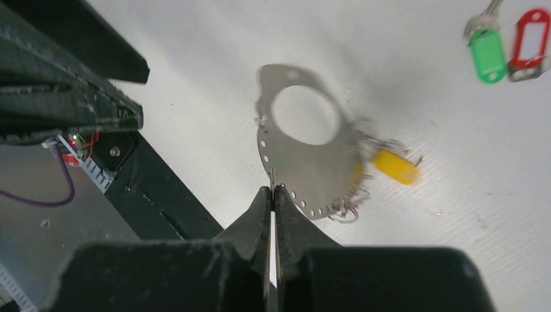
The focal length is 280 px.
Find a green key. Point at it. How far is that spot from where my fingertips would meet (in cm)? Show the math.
Where the fingertips would meet: at (273, 192), depth ~ 14.9 cm
Green key: at (490, 63), depth ~ 24.9 cm
Ahead = object depth - fingertip depth = 24.9 - 14.9 = 10.0 cm
Right of the fingertips ~ 19.4 cm
Down from the fingertips ~ -10.3 cm
Distance = sqrt(ahead**2 + right**2 + down**2) = sqrt(10.0**2 + 19.4**2 + (-10.3)**2) = 24.1 cm
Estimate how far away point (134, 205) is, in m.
0.413
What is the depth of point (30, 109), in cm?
13.0
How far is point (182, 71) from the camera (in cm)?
35.0
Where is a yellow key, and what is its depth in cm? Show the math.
Position in the image: (391, 164)
Edge pixels: (375, 157), (417, 178)
Size in pixels = sqrt((417 - 375)**2 + (178 - 157)**2) = 47 px
Physical size ~ 4.8 cm
Distance from the camera = focal length * physical size / size in pixels = 280 * 4.8 / 47 = 28.6 cm
